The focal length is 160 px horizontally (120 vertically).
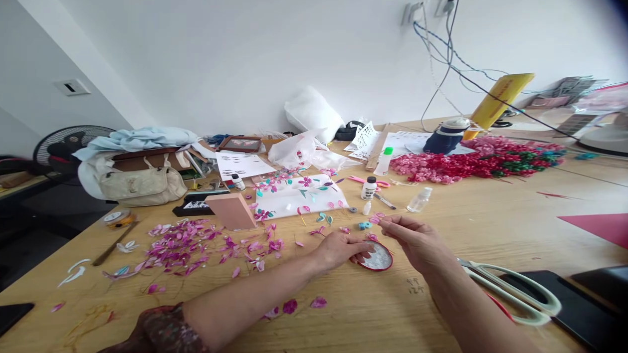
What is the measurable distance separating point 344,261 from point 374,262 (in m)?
0.10

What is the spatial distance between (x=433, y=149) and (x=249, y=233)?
787 mm

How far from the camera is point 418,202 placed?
45.4 centimetres

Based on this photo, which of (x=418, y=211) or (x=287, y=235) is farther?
(x=418, y=211)

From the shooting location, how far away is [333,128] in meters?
0.98

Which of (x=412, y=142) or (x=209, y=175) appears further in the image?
(x=412, y=142)

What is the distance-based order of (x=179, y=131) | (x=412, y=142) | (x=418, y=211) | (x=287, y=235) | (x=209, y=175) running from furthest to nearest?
(x=412, y=142) > (x=209, y=175) > (x=179, y=131) > (x=418, y=211) > (x=287, y=235)

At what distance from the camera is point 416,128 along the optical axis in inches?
44.12

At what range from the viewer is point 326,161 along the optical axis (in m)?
0.71

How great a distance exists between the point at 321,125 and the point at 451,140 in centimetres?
57.8

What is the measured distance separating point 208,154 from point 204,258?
0.54 m

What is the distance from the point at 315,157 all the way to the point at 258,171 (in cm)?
28.1

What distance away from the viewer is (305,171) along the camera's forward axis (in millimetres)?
659

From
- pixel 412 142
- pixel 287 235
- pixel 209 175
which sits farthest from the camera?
pixel 412 142

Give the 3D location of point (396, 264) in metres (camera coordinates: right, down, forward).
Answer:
(0.154, 0.223, 0.334)

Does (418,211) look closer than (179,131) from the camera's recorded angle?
Yes

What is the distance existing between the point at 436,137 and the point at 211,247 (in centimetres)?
90.6

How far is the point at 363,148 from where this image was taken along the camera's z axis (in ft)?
2.80

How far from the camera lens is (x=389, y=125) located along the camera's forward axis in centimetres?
119.8

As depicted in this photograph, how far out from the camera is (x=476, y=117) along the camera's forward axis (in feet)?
3.03

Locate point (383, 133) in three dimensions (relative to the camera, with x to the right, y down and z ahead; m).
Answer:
(0.419, -0.355, 1.060)

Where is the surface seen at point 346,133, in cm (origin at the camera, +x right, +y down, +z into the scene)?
(18.3, -34.8, 98.5)

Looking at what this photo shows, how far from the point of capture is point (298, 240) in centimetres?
37.1
